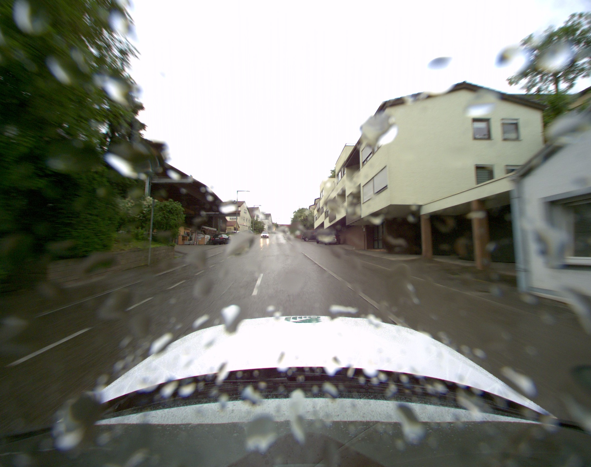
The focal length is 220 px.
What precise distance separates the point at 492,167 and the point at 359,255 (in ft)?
28.7

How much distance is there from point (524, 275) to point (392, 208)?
8110 mm

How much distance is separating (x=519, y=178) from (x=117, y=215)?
12.3 m

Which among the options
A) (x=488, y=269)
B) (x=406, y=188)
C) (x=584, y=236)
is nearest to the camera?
(x=584, y=236)

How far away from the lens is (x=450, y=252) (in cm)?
1254

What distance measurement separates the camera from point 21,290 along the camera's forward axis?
584 centimetres

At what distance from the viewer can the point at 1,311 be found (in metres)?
4.65

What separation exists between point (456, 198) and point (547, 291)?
19.1 ft

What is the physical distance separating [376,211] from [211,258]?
11020mm

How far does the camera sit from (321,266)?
1024cm

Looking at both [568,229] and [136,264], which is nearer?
[568,229]

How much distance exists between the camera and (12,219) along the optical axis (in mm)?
5005

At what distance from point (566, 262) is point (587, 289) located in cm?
54

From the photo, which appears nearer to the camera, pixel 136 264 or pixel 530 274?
pixel 530 274

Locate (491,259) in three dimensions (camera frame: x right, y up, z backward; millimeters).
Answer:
(7108, -1012, -8215)

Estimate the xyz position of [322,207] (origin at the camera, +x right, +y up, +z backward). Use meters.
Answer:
(3.72, 4.02, -36.00)

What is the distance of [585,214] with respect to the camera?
13.4 ft

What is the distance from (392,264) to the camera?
10.2 m

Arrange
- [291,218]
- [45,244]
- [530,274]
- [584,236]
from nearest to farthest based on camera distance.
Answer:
1. [584,236]
2. [530,274]
3. [45,244]
4. [291,218]

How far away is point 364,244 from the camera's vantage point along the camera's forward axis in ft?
67.8

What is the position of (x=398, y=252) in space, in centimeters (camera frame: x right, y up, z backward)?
(679, -137, -1516)

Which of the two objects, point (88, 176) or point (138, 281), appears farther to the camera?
point (138, 281)

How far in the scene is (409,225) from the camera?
16.1 meters
